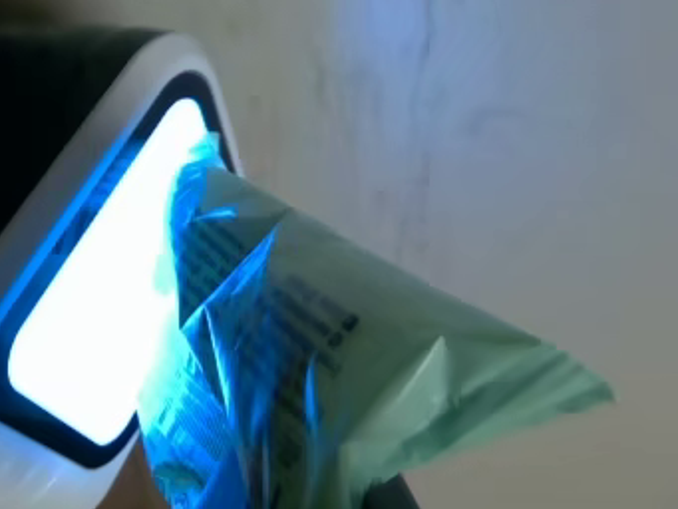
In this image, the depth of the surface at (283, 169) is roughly 247 mm.
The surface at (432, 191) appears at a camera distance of 249 mm.
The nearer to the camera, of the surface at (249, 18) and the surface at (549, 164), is the surface at (249, 18).
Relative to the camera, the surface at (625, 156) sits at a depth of 229 mm.
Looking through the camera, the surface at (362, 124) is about 228 mm away.
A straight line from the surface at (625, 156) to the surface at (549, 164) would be 25 mm long.
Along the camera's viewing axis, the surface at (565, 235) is 260 mm out.
